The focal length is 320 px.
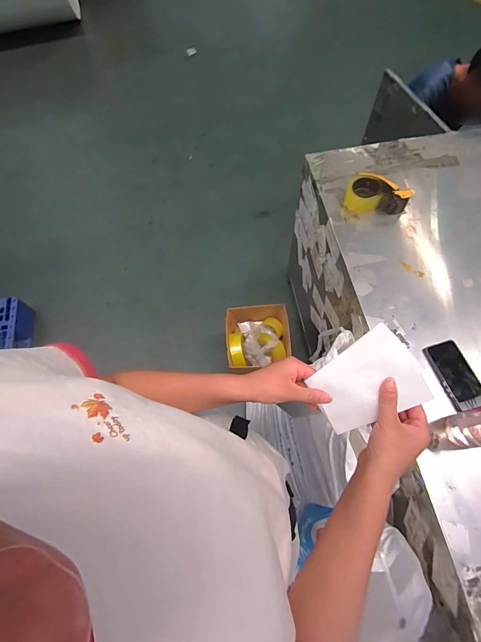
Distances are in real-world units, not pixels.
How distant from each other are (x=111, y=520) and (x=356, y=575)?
28.7cm

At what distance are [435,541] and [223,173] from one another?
234.0 centimetres

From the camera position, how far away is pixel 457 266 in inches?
35.64

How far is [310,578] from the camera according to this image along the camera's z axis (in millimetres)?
367

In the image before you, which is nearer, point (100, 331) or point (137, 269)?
point (100, 331)

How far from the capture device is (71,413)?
0.26m

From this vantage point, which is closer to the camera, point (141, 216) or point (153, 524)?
point (153, 524)

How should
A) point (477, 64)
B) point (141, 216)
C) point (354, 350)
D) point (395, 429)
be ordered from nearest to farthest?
point (395, 429)
point (354, 350)
point (477, 64)
point (141, 216)

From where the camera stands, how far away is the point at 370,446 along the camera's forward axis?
0.38 meters

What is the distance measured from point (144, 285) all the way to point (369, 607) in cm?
177.7

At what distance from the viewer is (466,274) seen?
0.89 m

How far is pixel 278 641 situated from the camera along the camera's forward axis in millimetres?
239

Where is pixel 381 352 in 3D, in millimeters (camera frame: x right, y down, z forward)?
(182, 41, 412)

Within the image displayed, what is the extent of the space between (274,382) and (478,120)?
190.1 cm

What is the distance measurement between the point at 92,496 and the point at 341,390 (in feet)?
1.05

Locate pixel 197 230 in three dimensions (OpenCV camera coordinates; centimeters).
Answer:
(-29.8, -62.4, 220.7)

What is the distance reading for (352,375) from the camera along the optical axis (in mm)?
426

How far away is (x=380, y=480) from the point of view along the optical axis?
0.37m

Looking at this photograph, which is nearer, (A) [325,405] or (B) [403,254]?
(A) [325,405]

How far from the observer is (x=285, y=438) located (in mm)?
1129

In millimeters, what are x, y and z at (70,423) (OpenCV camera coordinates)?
(-135, 81, 252)

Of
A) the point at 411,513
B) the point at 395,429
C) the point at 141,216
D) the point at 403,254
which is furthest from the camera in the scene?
the point at 141,216

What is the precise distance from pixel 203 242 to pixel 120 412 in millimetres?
1970
